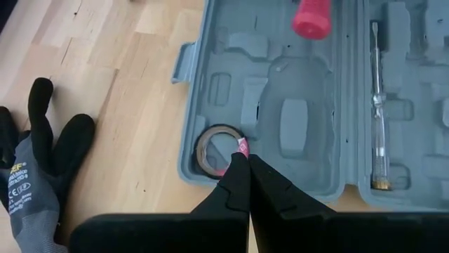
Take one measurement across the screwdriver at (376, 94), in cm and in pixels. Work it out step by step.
True size ≈ 13.8 cm
Edges: (373, 22), (381, 189)
Size in the image = √((381 − 373)² + (189 − 22)²) = 167 px
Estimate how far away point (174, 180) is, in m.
0.202
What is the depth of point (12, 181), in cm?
19.7
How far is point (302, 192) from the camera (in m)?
0.069
